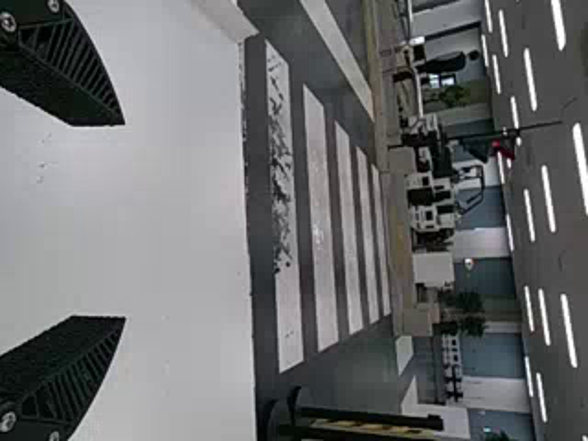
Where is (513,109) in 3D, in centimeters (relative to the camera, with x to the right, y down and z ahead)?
(528.6, -269.7, 1001.7)

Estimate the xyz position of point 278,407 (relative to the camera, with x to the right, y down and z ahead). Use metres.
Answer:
(-0.095, 1.095, 2.337)

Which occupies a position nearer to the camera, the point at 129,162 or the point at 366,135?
the point at 129,162

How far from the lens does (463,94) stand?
44.749ft

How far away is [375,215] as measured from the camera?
5979mm

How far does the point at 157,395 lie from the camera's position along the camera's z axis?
0.459 meters

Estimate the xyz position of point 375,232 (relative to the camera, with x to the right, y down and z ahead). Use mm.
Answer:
(1159, 171, 5841)

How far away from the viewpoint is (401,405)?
6.284 m

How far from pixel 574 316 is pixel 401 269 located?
9.502 ft

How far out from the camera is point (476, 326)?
13.209 metres

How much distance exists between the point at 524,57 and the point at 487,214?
6.430 m

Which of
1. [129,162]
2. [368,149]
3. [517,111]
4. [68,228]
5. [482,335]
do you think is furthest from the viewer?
[482,335]

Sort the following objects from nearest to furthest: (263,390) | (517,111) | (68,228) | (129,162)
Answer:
(68,228) → (129,162) → (263,390) → (517,111)

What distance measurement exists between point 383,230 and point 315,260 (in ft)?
10.878

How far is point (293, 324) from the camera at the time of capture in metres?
2.745

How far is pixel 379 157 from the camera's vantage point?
661.6cm

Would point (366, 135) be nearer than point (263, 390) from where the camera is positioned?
No

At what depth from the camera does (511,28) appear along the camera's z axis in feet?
29.662

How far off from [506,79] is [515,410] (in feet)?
31.346

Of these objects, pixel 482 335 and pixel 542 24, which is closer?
pixel 542 24

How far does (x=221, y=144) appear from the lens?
650mm

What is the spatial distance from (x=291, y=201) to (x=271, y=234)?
0.457 metres

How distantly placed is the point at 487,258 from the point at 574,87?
8751 millimetres
